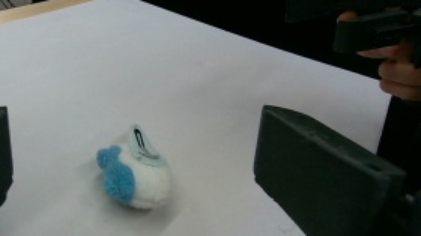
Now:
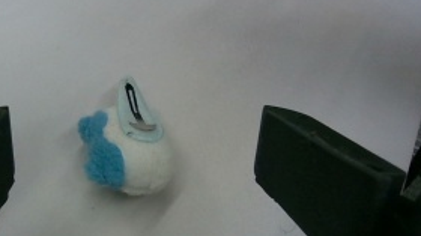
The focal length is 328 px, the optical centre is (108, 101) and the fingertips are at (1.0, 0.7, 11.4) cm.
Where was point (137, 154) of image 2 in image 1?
[145, 173]
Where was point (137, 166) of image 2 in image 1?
[145, 181]
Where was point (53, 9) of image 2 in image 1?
[74, 75]
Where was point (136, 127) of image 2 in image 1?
[143, 155]
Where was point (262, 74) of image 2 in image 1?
[245, 134]
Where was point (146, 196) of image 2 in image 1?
[151, 211]
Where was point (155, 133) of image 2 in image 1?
[159, 160]
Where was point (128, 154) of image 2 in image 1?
[138, 172]
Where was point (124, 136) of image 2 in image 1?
[135, 160]
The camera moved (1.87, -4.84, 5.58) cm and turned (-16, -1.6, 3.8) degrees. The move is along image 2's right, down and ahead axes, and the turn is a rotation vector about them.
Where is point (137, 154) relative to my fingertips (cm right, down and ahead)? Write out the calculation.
Match in image 1: (145, 173)
Lens distortion: small
Corrected for the turn = (145, 173) rotated by (16, 1.6, -3.8) degrees = (155, 78)
Shift in y = 78 - 154 = -76 px
Pixels from centre = 78 - 101 = -23 px
Depth = (focal length · move down - pixels from centre · move ahead) / shift = (328 · (-4.84) - (-23) · 5.58) / (-76) = (-1587.52 - (-128.34)) / (-76) = -1459.18 / (-76) = 19.2 cm
Right of the camera = (x - centre x) · depth / focal length = (137 - 108) · 19.2 / 328 = 1.7 cm
Down from the camera = (y - centre y) · depth / focal length = (154 - 101) · 19.2 / 328 = 3.1 cm
From the fingertips = (right, down, depth) - fingertips = (1.7, 3.1, 19.2) - (1.0, 0.7, 11.4) = (0.7, 2.4, 7.8) cm
Would closing now pinch that exact spot? no
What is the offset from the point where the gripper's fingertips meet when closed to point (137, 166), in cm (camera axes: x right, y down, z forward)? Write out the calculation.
Match in image 1: (145, 181)
Lens distortion: small
Corrected for the turn = (145, 181) rotated by (16, 1.6, -3.8) degrees = (155, 85)
Shift in y = 85 - 166 = -81 px
Pixels from centre = 85 - 101 = -16 px
Depth = (focal length · move down - pixels from centre · move ahead) / shift = (328 · (-4.84) - (-16) · 5.58) / (-81) = (-1587.52 - (-89.28)) / (-81) = -1498.24 / (-81) = 18.5 cm
Right of the camera = (x - centre x) · depth / focal length = (137 - 108) · 18.5 / 328 = 1.6 cm
Down from the camera = (y - centre y) · depth / focal length = (166 - 101) · 18.5 / 328 = 3.7 cm
From the fingertips = (right, down, depth) - fingertips = (1.6, 3.7, 18.5) - (1.0, 0.7, 11.4) = (0.6, 3.0, 7.1) cm
Would closing now pinch that exact spot? no
